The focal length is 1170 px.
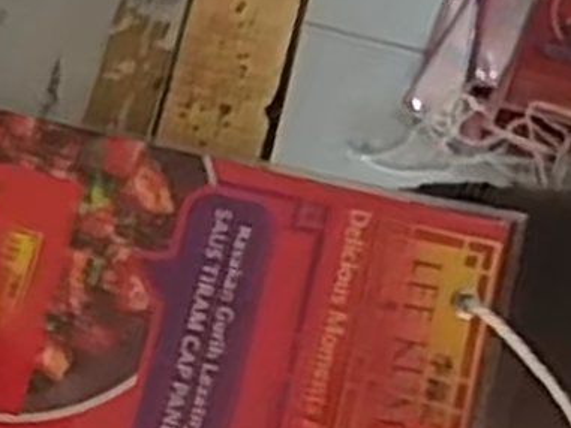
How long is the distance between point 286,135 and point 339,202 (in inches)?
37.10

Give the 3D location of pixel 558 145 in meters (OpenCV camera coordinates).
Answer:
(0.288, -0.073, 1.258)

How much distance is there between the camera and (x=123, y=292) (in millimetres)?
344

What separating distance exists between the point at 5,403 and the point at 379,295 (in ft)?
0.37

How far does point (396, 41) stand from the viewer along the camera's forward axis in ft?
4.41

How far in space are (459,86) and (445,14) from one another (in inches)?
3.53

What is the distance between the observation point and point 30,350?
0.34 meters

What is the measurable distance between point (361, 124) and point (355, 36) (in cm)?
10.8

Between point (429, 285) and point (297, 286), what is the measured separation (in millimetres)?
38

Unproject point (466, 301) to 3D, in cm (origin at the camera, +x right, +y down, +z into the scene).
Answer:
(5.2, 2.5, 34.2)

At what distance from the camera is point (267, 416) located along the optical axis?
0.34 metres

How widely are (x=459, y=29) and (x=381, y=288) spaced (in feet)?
3.43

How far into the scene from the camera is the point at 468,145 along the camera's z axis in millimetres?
1290

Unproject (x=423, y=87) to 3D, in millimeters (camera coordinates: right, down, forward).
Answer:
(155, -143, 1329)

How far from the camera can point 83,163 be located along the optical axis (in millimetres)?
354

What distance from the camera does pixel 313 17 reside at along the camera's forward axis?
1338 mm

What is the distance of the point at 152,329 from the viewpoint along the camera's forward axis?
0.34m

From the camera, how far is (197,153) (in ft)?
1.17
